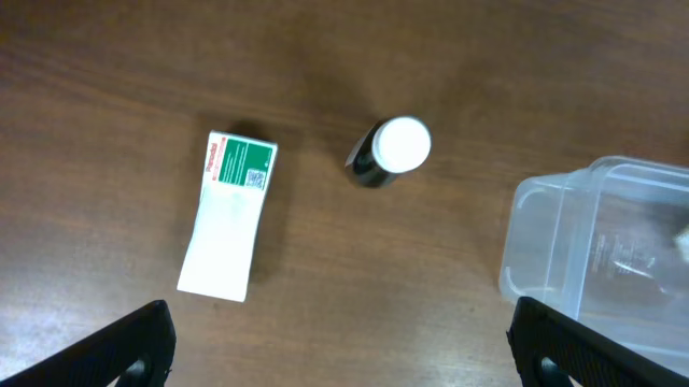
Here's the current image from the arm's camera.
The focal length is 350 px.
pixel (x=29, y=364) distance to camera: 27.3 cm.
distance from pixel (x=624, y=81) to pixel (x=591, y=51): 4.4 cm.
farther from viewpoint pixel (x=622, y=323) vs pixel (x=594, y=192): Pixel (x=622, y=323).
Distance (pixel (x=229, y=243), pixel (x=268, y=69)): 14.8 cm.
